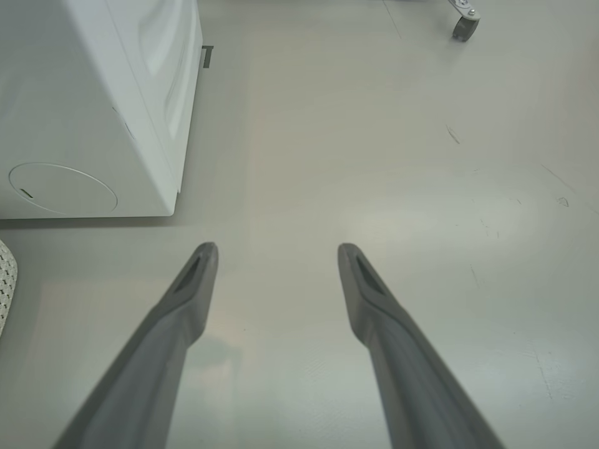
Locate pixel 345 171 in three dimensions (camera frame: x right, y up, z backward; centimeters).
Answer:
(7.0, 8.3, -49.0)

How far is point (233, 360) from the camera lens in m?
0.33

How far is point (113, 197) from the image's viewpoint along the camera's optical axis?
32.2 centimetres

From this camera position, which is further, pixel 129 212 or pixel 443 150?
pixel 443 150

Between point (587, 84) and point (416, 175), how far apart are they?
516mm

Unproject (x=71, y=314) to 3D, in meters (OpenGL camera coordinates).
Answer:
(-0.267, -0.106, -0.331)

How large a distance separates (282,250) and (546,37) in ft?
2.85

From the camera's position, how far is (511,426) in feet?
1.11

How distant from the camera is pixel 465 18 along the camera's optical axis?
0.69 metres

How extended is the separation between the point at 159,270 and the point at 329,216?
0.24m

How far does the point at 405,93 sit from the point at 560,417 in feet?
1.73

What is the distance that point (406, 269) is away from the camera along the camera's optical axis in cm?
41.7

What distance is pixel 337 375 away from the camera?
1.117 feet

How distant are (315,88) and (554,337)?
517 mm

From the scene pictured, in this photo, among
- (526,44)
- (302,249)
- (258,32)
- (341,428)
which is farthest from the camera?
(526,44)

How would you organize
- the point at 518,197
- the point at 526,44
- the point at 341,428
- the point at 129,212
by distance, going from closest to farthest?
1. the point at 341,428
2. the point at 129,212
3. the point at 518,197
4. the point at 526,44

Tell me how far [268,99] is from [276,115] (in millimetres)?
45

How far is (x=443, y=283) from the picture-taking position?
412mm

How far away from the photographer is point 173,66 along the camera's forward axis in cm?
36.5

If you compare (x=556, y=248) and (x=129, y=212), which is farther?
(x=556, y=248)

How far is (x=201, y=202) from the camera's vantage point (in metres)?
0.43

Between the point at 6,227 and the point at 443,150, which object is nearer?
the point at 6,227

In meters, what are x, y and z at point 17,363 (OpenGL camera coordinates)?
(-0.309, -0.154, -0.298)
